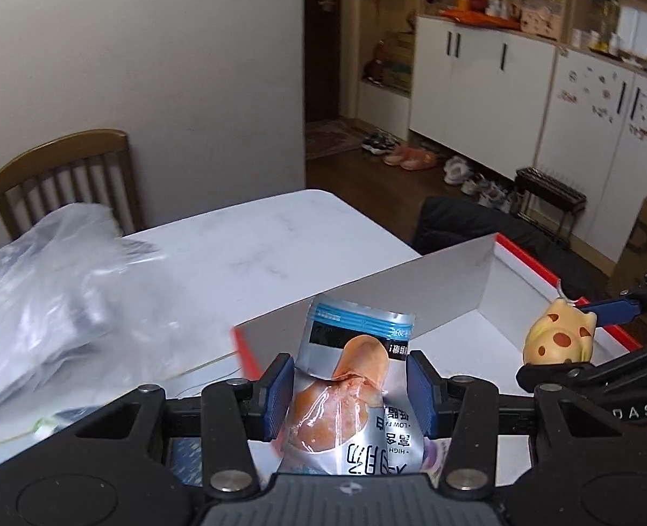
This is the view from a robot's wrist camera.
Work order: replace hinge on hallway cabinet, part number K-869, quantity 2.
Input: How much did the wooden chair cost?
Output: The photo doesn't show what the chair cost, so I can't tell.
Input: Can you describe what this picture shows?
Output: Black gripper jaws hold a shiny packet over an open box with red edges beside a white marbled table, with a wooden chair, white cabinets and several pairs of shoes in the background.
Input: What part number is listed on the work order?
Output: K-869
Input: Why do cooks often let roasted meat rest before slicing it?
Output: Resting helps the meat keep more of its juices when it is cut.
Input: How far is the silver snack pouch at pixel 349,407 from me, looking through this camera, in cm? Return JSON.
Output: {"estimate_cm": 13.4}
